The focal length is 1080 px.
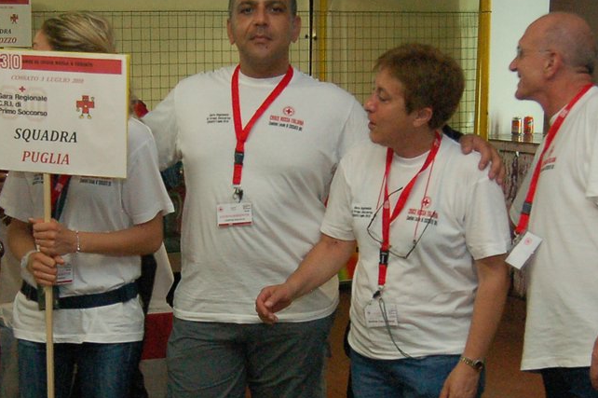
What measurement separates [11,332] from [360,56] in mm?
5049

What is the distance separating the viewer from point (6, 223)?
3720 millimetres

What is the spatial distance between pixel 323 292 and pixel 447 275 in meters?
0.40

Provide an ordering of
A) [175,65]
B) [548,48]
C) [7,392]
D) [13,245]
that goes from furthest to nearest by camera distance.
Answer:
[175,65]
[7,392]
[13,245]
[548,48]

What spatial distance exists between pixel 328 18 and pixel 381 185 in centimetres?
563

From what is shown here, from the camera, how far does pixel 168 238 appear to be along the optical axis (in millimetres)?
7077

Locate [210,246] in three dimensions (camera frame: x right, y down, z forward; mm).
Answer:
(-247, 132, 2990)

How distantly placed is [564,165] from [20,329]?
1.60 metres

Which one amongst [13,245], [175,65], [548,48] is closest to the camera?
[548,48]

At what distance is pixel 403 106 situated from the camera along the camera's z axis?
2.81 meters

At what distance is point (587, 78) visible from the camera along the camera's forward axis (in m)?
2.70

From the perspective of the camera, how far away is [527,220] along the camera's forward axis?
8.96 ft

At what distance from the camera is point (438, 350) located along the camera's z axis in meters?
2.83

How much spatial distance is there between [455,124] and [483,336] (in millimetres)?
6810

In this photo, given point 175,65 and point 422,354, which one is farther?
point 175,65

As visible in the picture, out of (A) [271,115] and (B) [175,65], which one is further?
(B) [175,65]

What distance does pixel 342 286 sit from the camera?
7658mm

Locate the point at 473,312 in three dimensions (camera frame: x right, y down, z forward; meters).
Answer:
(0.45, 0.30, 2.81)

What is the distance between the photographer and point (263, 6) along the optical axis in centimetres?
296

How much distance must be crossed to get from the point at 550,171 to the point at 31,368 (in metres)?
1.56

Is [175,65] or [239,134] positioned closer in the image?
[239,134]

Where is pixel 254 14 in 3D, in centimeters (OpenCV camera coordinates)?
(-12, -49, 297)

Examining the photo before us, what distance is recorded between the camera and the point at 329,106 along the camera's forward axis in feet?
10.1
